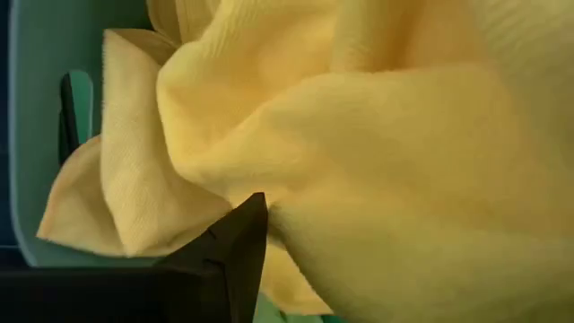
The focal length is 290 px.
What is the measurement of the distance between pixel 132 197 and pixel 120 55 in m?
0.082

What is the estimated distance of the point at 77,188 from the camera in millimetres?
166

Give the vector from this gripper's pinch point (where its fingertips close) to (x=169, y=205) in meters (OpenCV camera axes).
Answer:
(-0.077, 0.006, 0.055)

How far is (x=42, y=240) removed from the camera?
0.161 m

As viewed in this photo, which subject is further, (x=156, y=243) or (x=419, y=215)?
(x=156, y=243)

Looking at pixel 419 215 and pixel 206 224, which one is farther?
pixel 206 224

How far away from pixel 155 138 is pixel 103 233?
68mm

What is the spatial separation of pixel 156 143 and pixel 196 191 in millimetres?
36

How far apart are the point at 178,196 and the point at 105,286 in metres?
0.139

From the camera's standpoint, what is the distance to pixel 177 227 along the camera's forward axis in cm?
16.5

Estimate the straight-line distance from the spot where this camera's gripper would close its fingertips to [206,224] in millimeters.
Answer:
89

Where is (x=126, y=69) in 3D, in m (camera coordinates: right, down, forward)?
(-0.091, -0.053, 0.164)

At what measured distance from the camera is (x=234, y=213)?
3.35 inches

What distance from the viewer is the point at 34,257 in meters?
0.159

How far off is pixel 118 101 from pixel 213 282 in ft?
0.483

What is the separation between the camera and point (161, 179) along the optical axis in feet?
0.535

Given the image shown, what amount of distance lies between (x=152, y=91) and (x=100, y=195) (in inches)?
2.76

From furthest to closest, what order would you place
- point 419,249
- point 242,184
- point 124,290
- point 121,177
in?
point 121,177, point 242,184, point 419,249, point 124,290

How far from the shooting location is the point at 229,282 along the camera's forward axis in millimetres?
60

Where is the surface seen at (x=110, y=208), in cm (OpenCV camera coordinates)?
(-9.8, 2.6, 16.0)

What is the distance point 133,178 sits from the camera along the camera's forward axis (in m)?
0.159

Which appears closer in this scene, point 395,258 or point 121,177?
point 395,258

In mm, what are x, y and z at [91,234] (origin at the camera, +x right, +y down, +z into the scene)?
(-116, 43, 170)

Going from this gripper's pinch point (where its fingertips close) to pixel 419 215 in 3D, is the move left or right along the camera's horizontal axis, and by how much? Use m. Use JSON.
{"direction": "right", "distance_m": 0.030}

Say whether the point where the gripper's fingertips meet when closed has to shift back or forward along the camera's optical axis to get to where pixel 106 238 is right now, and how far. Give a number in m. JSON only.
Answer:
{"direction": "forward", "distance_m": 0.065}

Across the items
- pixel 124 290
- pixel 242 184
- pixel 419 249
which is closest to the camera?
pixel 124 290

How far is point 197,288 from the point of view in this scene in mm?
44
